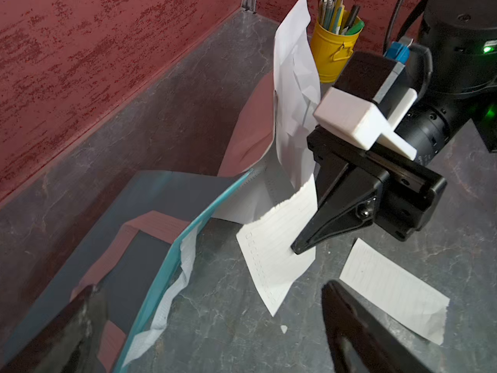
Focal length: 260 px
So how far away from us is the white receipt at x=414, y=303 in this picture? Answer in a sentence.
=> The depth of the white receipt at x=414, y=303 is 37 cm.
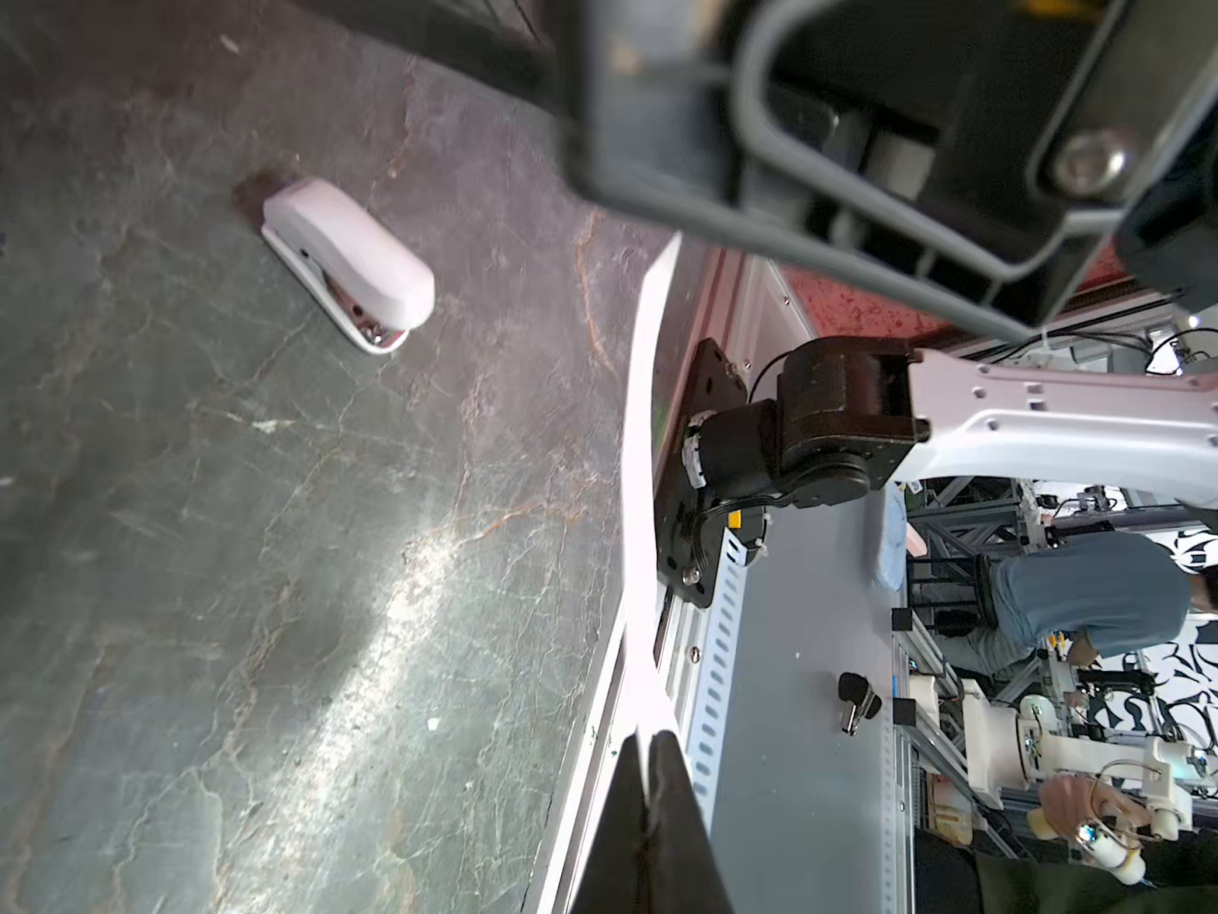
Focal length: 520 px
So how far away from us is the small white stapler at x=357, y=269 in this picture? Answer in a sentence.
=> The depth of the small white stapler at x=357, y=269 is 19 cm.
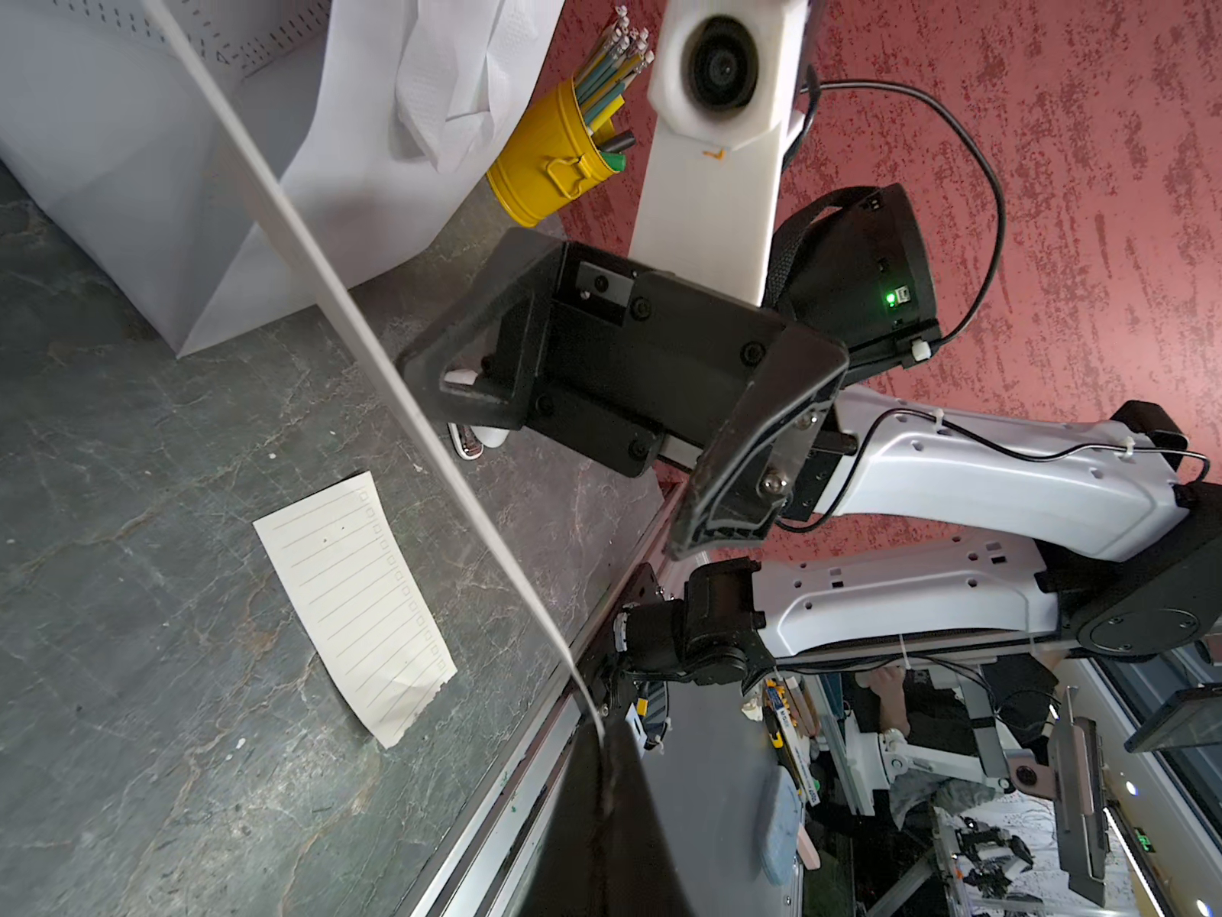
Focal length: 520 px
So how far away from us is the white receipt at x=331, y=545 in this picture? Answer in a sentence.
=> The depth of the white receipt at x=331, y=545 is 29 cm.
